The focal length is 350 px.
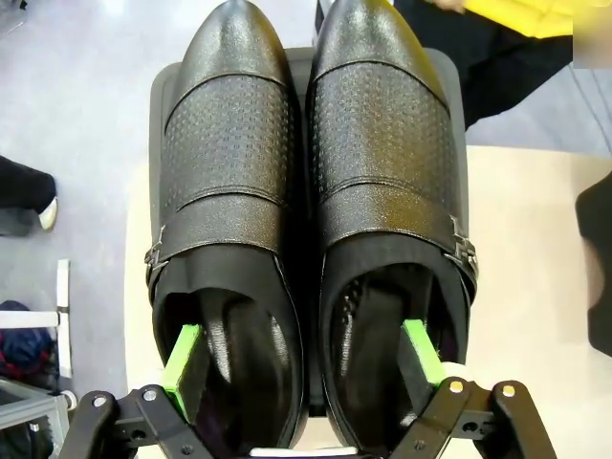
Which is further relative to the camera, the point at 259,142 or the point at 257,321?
the point at 259,142

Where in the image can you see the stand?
[165, 90]

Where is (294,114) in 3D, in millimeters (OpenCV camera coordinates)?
(-6, -59, 164)

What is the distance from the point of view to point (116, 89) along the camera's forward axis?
4.535 feet

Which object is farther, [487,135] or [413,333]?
[487,135]

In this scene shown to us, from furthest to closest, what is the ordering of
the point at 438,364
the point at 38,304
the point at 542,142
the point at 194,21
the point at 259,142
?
the point at 194,21
the point at 38,304
the point at 542,142
the point at 259,142
the point at 438,364

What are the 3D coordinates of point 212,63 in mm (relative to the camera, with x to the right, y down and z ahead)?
(-47, -87, 157)

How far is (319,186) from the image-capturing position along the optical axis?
0.478 feet

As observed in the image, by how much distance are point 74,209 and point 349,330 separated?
5.118 feet

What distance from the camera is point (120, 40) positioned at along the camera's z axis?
4.752ft

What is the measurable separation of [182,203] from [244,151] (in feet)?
0.116

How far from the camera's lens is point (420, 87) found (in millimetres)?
147

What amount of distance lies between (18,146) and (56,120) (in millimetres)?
317

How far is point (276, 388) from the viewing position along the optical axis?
13.1 centimetres

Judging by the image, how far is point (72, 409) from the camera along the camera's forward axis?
1.110 metres

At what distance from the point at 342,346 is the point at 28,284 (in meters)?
1.737

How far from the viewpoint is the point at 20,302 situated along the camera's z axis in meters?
1.232

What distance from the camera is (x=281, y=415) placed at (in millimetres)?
131
